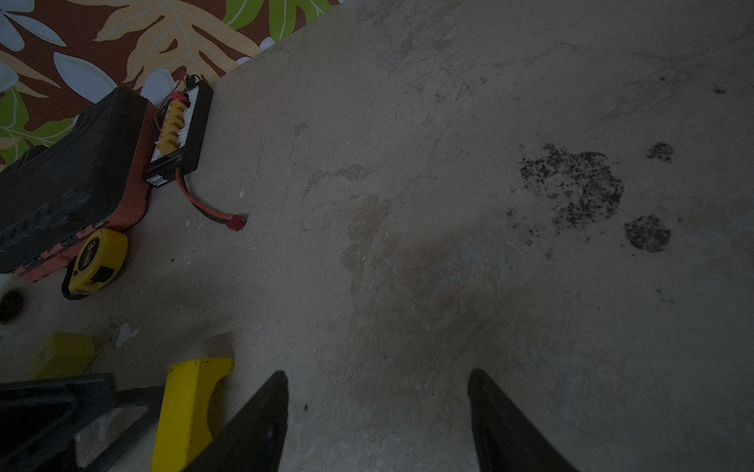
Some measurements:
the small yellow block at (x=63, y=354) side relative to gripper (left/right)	left
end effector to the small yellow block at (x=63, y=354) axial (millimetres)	106
